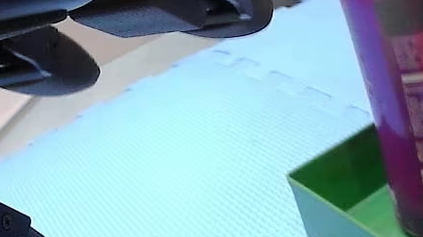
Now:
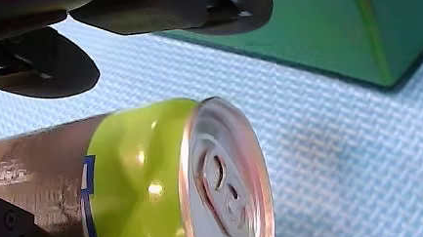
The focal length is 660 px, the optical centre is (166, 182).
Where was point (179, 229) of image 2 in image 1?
out of view
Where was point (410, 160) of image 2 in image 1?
out of view
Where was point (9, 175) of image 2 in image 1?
out of view
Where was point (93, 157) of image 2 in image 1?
out of view
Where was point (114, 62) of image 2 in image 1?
out of view
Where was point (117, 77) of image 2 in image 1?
out of view
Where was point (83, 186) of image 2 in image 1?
out of view
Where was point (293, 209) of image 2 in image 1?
out of view
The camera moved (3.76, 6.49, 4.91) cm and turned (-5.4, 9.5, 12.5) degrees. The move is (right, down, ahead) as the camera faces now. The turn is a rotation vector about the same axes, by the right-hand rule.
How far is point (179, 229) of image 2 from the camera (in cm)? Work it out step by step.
Same point in image 1: out of view, so can't triangulate
Depth ~ 14.2 cm
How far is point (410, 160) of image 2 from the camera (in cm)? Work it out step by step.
Same point in image 1: out of view, so can't triangulate
Depth ~ 18.3 cm
